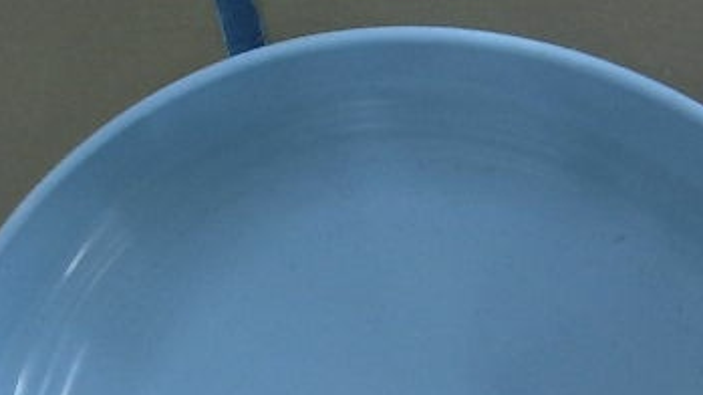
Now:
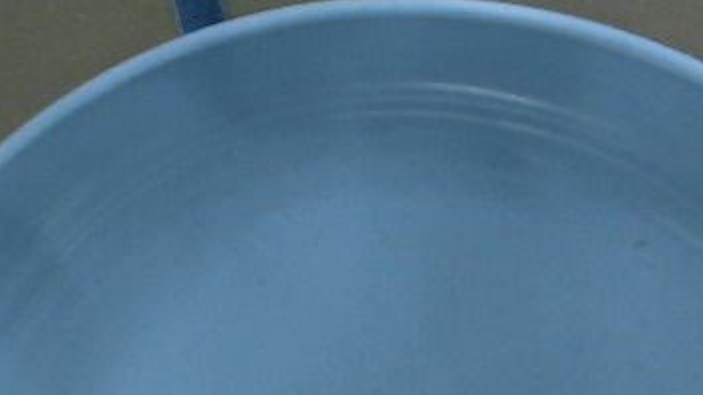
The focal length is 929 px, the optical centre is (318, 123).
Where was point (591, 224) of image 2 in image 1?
[576, 221]
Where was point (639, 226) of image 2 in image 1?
[619, 223]
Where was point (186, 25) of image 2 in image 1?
[232, 46]
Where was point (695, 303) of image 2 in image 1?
[668, 290]
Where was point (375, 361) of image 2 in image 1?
[389, 337]
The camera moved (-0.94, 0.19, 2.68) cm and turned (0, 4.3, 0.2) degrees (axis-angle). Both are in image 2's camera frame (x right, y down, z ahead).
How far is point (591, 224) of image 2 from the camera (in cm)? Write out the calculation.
Same point in image 1: (576, 221)
Lens distortion: small
Without the rotation = (576, 221) rotated by (0, -4.3, -0.2) degrees = (503, 219)
Shift in x = 503 - 591 = -88 px
Pixels from centre = 503 - 318 = 185 px
Depth = (focal length × move right - pixels from centre × move ahead) / shift = (929 × (-0.94) - 185 × 2.68) / (-88) = (-873.26 - 495.8) / (-88) = -1369.06 / (-88) = 15.6 cm
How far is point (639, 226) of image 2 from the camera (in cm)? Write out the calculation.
Same point in image 1: (619, 223)
Lens distortion: small
Without the rotation = (619, 223) rotated by (0, -4.3, -0.2) degrees = (544, 220)
Shift in x = 544 - 639 = -95 px
Pixels from centre = 544 - 318 = 226 px
Depth = (focal length × move right - pixels from centre × move ahead) / shift = (929 × (-0.94) - 226 × 2.68) / (-95) = (-873.26 - 605.68) / (-95) = -1478.94 / (-95) = 15.6 cm
